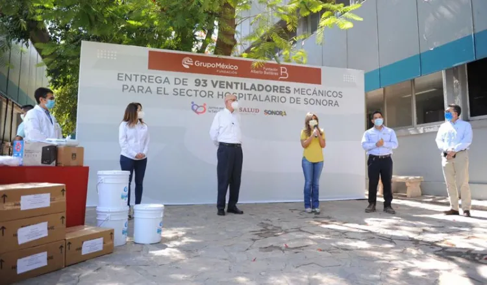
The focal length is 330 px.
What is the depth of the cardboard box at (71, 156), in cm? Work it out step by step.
Edge pixels: (56, 156), (84, 156)
Real size ≈ 28.1 cm
Size in pixels = 84 - 56 = 28 px
Depth = focal length * real size / size in pixels = 330 * 28.1 / 28 = 331.2 cm
